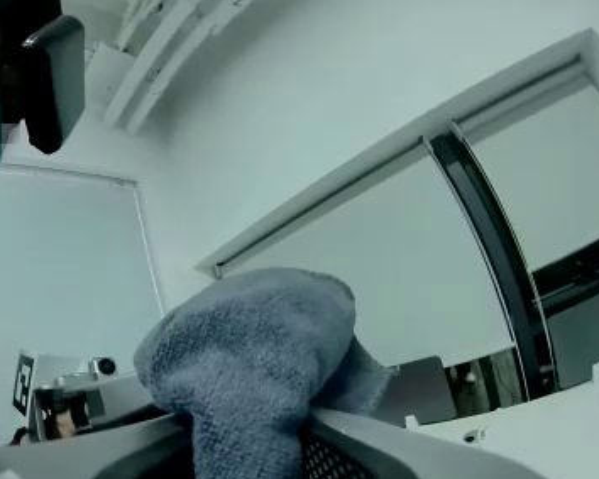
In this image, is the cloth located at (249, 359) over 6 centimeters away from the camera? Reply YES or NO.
YES
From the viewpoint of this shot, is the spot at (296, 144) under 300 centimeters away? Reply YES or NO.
YES
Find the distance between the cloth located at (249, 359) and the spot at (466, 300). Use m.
1.025 meters
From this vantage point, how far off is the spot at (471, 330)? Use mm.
837 millimeters
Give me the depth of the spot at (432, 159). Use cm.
98.1 centimeters
